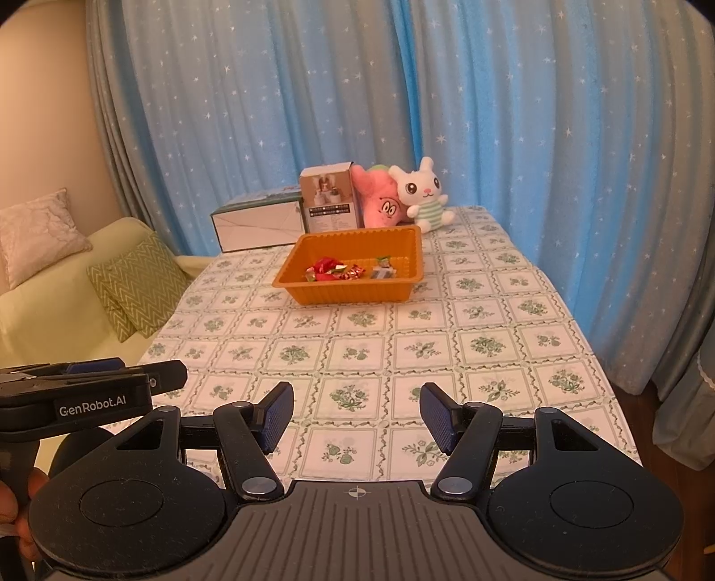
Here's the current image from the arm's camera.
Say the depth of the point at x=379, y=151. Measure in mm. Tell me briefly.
The z-distance from the camera to the point at x=379, y=151 is 963mm.
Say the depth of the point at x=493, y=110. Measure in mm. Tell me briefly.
The z-distance from the camera to the point at x=493, y=110 is 829mm.
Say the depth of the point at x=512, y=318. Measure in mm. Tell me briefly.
The z-distance from the camera to the point at x=512, y=318 is 525mm.
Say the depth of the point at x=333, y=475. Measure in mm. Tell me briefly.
The z-distance from the camera to the point at x=333, y=475 is 351mm.
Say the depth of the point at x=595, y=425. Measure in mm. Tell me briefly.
The z-distance from the camera to the point at x=595, y=425 is 322mm.
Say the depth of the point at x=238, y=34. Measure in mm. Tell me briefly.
The z-distance from the camera to the point at x=238, y=34 is 839mm.
